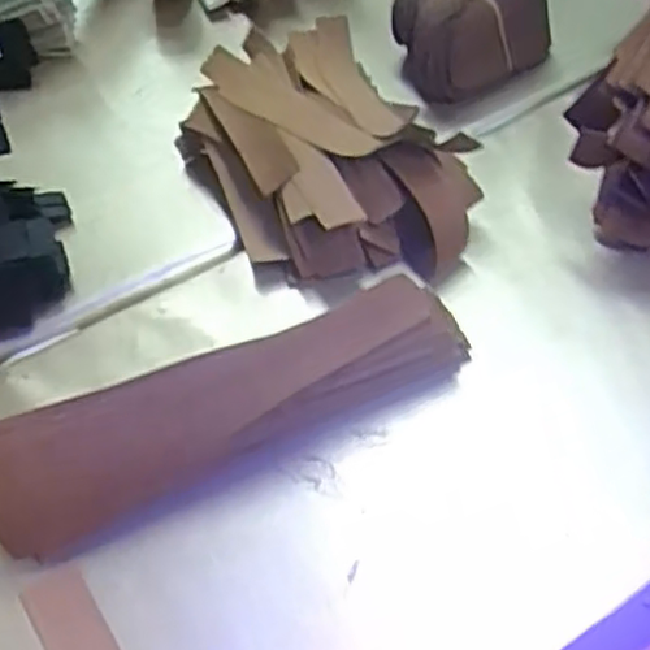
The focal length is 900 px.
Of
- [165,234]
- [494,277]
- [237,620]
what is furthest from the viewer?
[165,234]

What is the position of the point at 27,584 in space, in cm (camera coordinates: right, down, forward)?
(-9.7, 8.5, 30.1)

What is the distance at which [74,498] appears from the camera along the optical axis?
30.1 centimetres

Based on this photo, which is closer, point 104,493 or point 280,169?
point 104,493

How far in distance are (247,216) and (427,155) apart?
0.079 meters

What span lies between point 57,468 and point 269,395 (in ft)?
0.239

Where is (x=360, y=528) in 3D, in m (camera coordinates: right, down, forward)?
(0.012, 0.067, 0.299)

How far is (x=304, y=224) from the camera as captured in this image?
35.9cm

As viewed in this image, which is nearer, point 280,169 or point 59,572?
point 59,572

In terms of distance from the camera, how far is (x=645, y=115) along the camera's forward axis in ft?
1.039

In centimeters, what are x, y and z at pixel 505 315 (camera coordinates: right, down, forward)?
(6.9, -0.4, 34.4)

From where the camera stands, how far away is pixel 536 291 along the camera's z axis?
0.350 meters

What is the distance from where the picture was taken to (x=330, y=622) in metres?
0.281

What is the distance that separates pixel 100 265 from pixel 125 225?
2.6 cm

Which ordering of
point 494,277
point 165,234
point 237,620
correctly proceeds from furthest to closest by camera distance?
point 165,234 > point 494,277 > point 237,620

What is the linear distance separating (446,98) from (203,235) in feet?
0.447

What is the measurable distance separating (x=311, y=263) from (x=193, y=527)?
0.117m

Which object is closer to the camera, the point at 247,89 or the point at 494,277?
the point at 494,277

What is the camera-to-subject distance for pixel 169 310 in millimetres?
372

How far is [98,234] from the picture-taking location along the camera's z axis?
1.378 feet

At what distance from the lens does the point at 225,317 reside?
0.369 metres

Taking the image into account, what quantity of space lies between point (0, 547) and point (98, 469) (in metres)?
0.043

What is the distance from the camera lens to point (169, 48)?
502 mm
